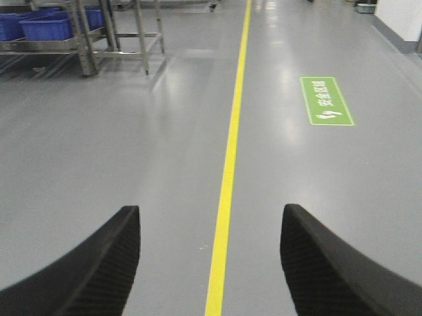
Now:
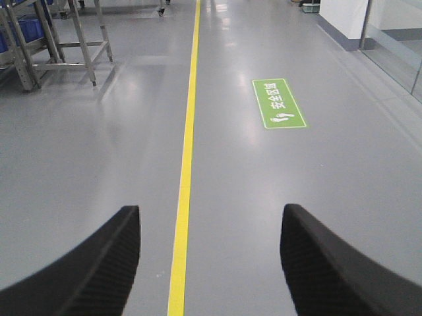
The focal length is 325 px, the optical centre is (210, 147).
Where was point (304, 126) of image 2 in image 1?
[352, 124]
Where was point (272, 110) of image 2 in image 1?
[319, 107]
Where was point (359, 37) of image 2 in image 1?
[416, 39]
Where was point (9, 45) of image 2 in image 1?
[75, 32]
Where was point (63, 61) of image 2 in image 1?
[119, 50]
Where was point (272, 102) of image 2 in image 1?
[320, 99]
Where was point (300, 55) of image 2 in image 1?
[351, 55]
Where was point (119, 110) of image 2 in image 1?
[169, 98]
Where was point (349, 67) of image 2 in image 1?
[403, 69]
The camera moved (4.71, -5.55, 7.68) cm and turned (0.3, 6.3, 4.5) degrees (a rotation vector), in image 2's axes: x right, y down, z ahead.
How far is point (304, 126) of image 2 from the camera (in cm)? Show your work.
In image 1: (352, 124)
Lens distortion: small
Corrected for the turn = (352, 124) rotated by (-0.3, -6.3, -4.5) degrees = (309, 117)
Shift in y = 117 - 126 = -9 px, too small to triangulate
Depth ≈ 209.8 cm
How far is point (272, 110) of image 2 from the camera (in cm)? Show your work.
In image 1: (319, 107)
Lens distortion: small
Corrected for the turn = (319, 107) rotated by (-0.3, -6.3, -4.5) degrees = (277, 103)
Shift in y = 103 - 110 = -7 px, too small to triangulate
Depth ≈ 227.3 cm
